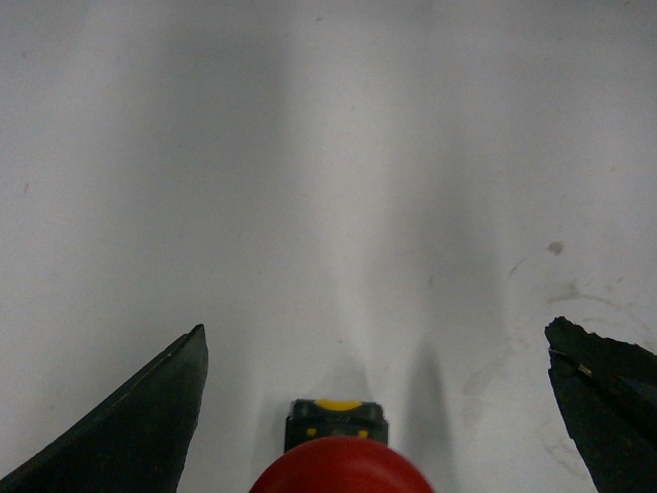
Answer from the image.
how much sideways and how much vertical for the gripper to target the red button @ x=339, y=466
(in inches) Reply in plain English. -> 0.3 inches left and 0.1 inches down should do it.
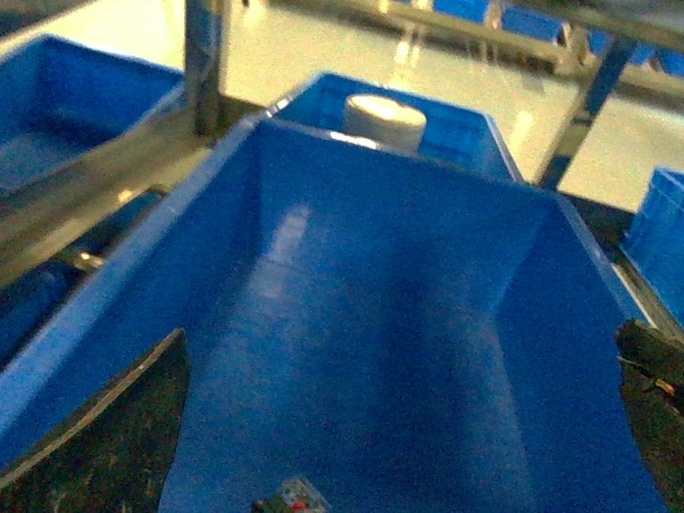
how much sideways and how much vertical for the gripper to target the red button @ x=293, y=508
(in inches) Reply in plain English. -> 1.8 inches left and 9.8 inches down should do it.
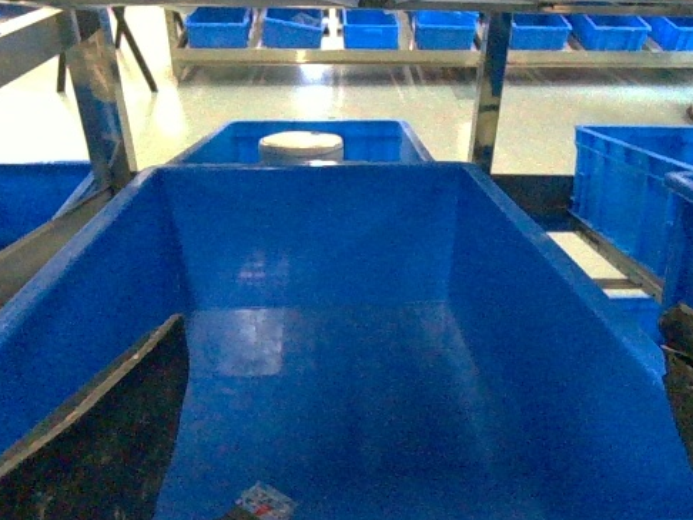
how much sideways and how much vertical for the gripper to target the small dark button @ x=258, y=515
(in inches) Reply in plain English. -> 3.0 inches left and 10.8 inches down should do it.
